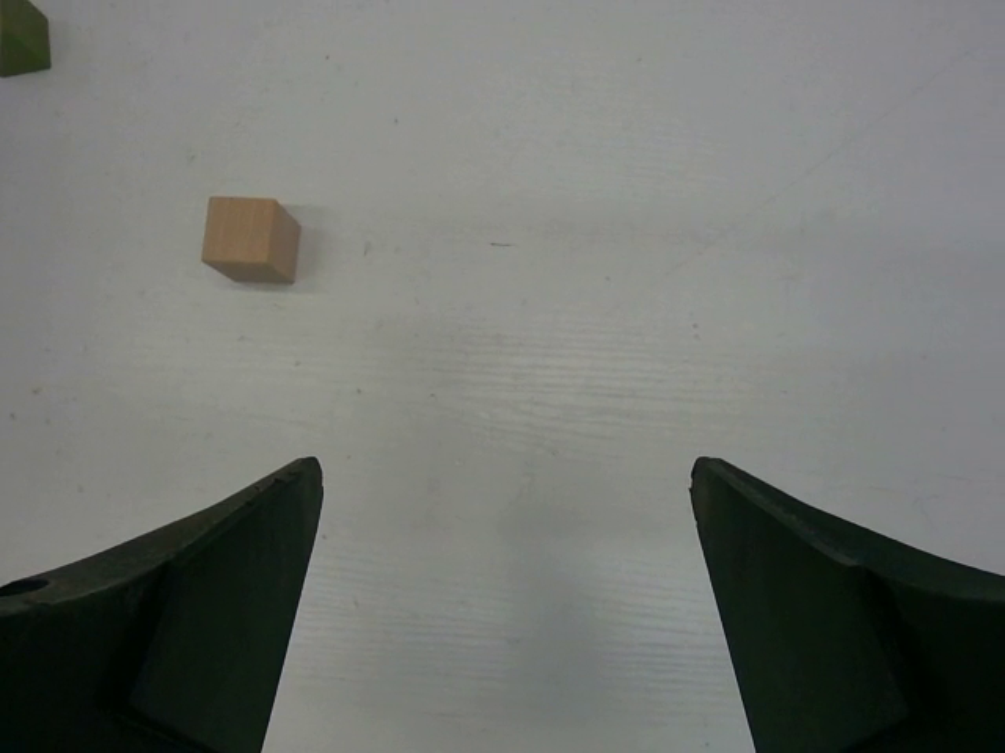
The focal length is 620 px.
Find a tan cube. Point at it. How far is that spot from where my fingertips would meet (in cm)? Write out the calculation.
Where the fingertips would meet: at (509, 460), depth ≈ 14.9 cm
Tan cube: at (253, 236), depth ≈ 26.2 cm
Forward = object depth − fingertip depth = 26.2 − 14.9 = 11.3 cm
Right of the fingertips ≈ -11.0 cm
Down from the fingertips ≈ -8.2 cm
Straight-line distance = √(forward² + right² + down²) = √(11.3² + (-11.0)² + (-8.2)²) = 17.8 cm
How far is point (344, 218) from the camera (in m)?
0.287
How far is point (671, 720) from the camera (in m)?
0.248
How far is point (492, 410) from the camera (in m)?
0.270
